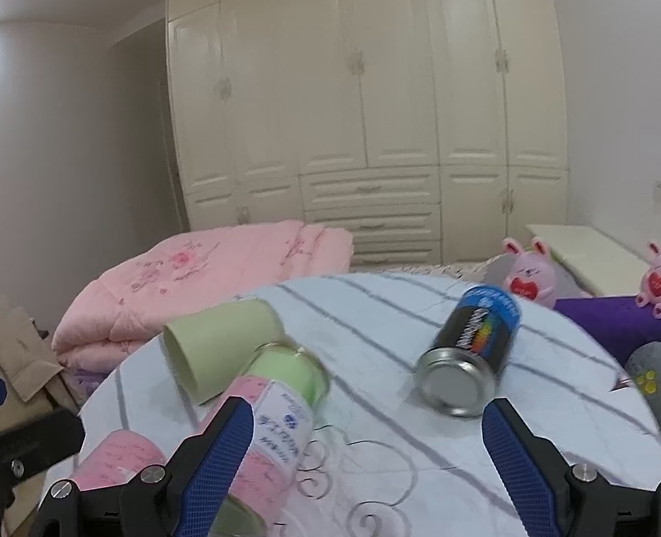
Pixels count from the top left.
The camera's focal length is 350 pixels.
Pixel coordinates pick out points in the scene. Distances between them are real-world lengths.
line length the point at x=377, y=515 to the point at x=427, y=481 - 0.040 m.
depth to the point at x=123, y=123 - 2.670 m.
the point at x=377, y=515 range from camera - 0.170 m.
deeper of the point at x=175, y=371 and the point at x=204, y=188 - The point at x=204, y=188.
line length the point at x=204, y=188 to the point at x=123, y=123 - 1.507 m.
